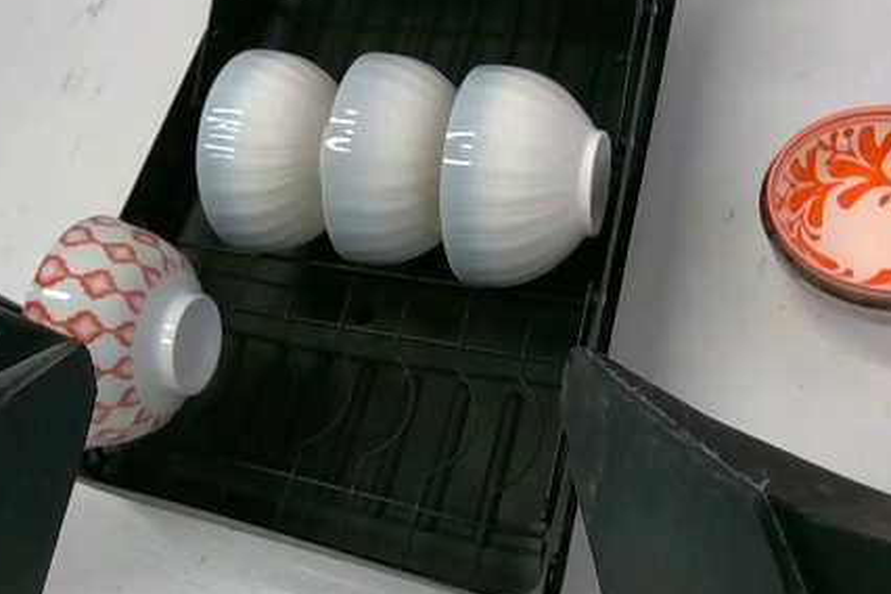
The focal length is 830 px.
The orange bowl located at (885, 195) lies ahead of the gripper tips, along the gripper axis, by 24 cm.
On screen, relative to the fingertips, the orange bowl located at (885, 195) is higher.
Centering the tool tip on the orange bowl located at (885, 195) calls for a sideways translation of 30 cm right.
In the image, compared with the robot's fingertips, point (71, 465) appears lower.
